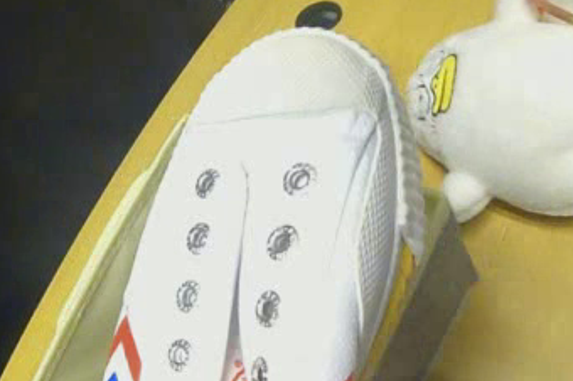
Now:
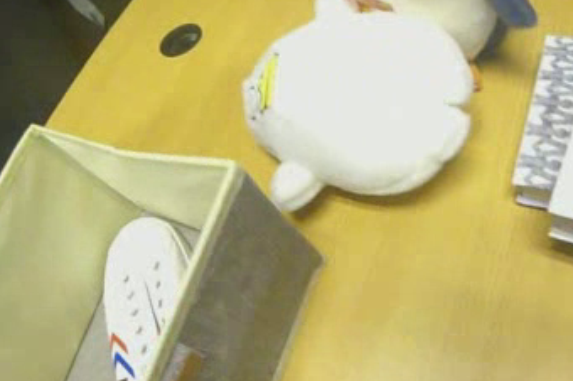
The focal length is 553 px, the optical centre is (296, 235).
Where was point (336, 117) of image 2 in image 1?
[523, 133]
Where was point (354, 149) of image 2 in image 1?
[537, 168]
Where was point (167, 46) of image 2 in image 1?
[303, 23]
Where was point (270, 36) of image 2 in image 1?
[432, 30]
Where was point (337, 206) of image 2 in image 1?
[499, 219]
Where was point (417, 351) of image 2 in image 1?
[568, 376]
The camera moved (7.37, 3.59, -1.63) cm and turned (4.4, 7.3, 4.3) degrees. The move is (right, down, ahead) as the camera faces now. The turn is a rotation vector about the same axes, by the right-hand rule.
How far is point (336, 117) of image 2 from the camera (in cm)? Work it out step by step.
In image 1: (523, 133)
Lens distortion: too large to triangulate
Depth ~ 37.7 cm
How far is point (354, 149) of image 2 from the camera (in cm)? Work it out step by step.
In image 1: (537, 168)
Lens distortion: too large to triangulate
Depth ~ 38.2 cm
